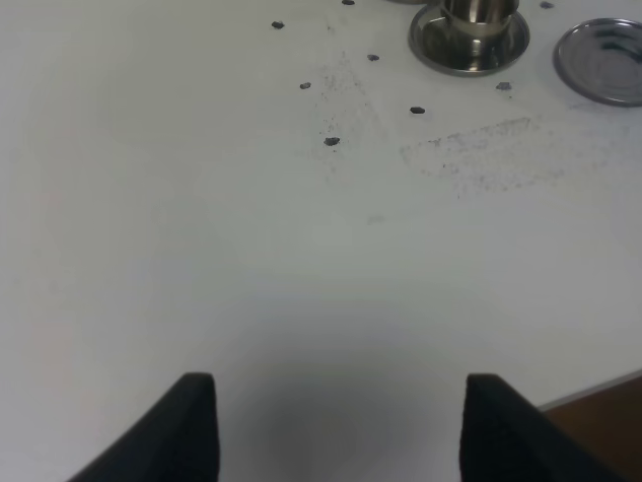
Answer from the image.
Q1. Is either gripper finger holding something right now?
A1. No, nothing's held.

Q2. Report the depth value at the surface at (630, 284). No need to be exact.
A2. Approximately 37 cm.

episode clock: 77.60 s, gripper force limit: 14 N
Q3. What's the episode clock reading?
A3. 77.60 s

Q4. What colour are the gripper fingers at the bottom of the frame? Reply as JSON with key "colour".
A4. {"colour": "black"}

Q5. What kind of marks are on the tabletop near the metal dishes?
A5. There are scattered dark spots and patches of fine dark specks on the pale surface.

